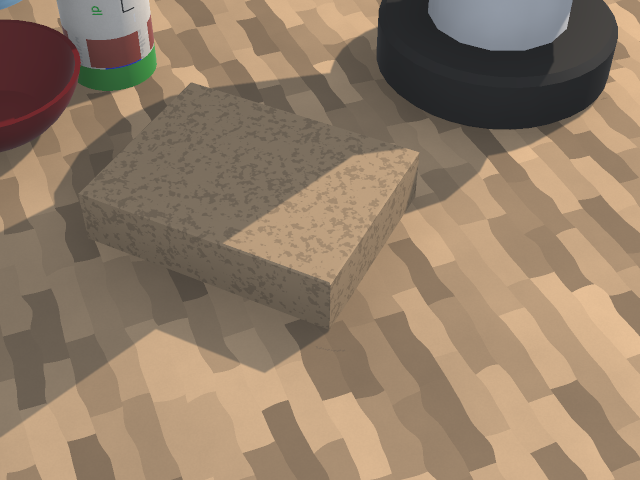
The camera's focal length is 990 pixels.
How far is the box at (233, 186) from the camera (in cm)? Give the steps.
Physical size: about 13.6 cm
Endpoints: (126, 146), (384, 244)
Apparent size = sqrt((384 - 126)^2 + (244 - 146)^2) = 276 px
Distance from the camera = focal length * physical size / apparent size = 990 * 13.6 / 276 = 48.8 cm
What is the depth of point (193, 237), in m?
0.446
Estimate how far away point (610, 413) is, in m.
0.413
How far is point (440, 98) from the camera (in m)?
0.543
